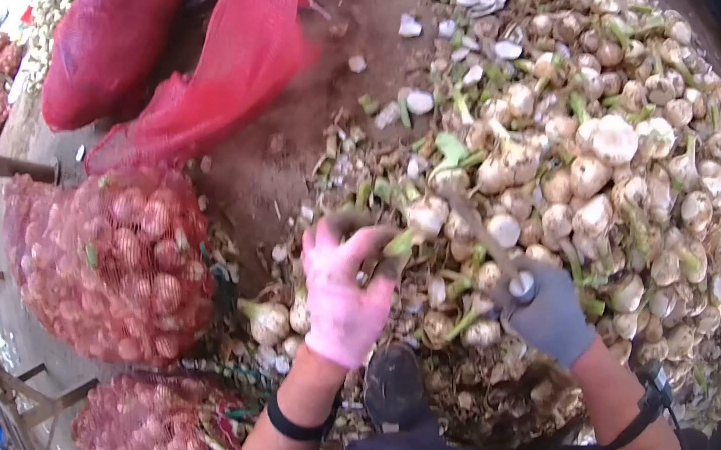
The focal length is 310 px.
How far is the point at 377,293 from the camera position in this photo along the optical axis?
250 mm

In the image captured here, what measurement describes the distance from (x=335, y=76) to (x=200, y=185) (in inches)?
12.64

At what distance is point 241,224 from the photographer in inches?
20.00

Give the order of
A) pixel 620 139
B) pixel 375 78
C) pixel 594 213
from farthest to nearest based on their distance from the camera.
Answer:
pixel 375 78, pixel 594 213, pixel 620 139

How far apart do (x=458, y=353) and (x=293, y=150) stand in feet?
1.422

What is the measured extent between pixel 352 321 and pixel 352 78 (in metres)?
0.410

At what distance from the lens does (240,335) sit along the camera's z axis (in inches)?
19.34

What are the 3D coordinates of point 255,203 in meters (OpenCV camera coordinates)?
(-0.181, -0.035, 0.505)

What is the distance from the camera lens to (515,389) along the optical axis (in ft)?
1.323

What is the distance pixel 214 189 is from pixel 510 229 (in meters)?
0.488

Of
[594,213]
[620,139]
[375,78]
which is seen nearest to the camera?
[620,139]

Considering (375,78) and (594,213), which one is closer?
(594,213)

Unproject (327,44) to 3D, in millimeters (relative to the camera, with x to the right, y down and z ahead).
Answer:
(-70, -331, 494)

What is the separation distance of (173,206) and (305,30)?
15.66 inches

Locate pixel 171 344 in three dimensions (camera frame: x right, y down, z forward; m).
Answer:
(-0.292, 0.181, 0.379)

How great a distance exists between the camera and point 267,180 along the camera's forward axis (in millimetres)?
504

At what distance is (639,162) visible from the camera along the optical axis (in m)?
0.245

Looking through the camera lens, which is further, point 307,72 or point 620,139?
point 307,72

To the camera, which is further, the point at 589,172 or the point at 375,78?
the point at 375,78

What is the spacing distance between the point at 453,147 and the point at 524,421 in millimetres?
482

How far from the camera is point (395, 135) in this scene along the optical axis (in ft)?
1.563

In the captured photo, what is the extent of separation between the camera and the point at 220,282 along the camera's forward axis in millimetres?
485

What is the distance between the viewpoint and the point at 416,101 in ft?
1.523
